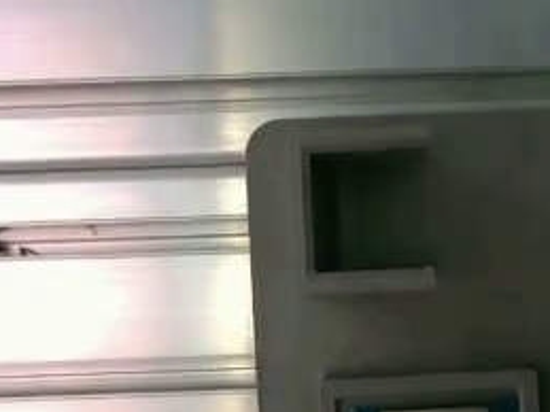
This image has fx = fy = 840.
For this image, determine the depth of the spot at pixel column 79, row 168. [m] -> 0.249
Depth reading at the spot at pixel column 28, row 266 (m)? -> 0.247
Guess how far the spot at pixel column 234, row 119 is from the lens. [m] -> 0.244
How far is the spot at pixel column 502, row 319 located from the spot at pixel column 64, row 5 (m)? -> 0.152
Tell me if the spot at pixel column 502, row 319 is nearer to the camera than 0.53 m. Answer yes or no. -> yes
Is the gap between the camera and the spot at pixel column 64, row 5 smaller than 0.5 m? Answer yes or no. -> yes
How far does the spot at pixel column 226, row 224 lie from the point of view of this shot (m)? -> 0.243
